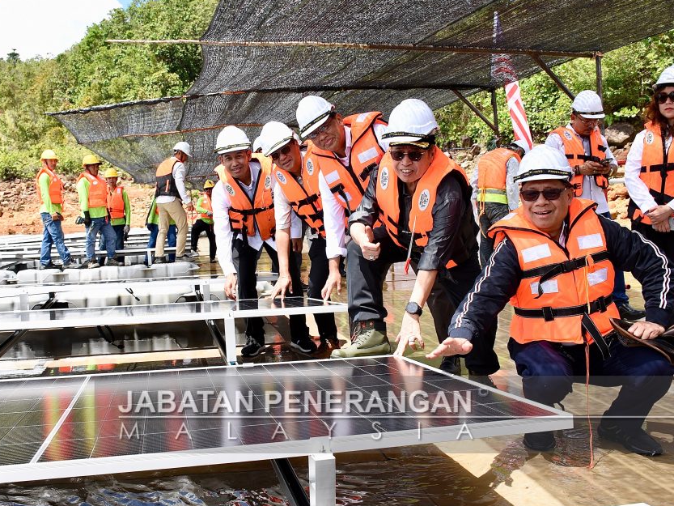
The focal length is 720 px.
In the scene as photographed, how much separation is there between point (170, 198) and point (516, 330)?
9.99 meters

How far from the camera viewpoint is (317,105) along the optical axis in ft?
14.8

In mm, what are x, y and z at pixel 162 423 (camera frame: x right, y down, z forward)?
(-561, 548, 2293)

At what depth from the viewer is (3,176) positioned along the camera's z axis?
43.0 metres

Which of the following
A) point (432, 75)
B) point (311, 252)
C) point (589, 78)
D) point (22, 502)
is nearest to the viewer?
point (22, 502)

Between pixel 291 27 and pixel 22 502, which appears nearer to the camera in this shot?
pixel 22 502

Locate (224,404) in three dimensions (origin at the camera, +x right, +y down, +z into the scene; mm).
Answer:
(-398, 535, 2531)

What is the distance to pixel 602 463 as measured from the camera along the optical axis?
3.29m

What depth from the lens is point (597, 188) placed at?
6250mm

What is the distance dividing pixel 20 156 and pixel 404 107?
46250 millimetres

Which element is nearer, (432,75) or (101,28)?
(432,75)

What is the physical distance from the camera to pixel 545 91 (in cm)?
2174

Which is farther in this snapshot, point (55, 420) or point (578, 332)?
point (578, 332)

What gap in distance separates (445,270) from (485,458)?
3.93ft

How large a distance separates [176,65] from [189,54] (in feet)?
3.45

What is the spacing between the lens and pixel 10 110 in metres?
55.4

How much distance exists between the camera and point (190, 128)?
12797 mm

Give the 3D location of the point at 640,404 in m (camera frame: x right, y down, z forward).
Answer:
(1.39, 0.70, 3.35)

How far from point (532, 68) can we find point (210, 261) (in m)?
8.25

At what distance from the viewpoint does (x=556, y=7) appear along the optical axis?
619cm

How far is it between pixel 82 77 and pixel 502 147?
54.3 m

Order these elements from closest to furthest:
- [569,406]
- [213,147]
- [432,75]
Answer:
[569,406] < [432,75] < [213,147]

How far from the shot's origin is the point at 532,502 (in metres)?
2.90
